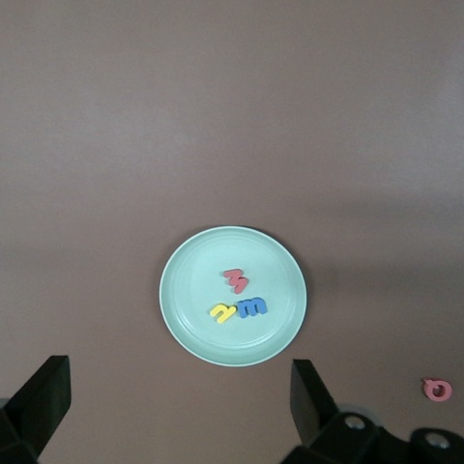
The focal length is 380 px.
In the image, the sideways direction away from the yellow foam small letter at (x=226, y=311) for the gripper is left.
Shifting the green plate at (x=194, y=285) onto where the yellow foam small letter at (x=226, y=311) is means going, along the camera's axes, 0.05 m to the right, 0.04 m down and 0.01 m back.
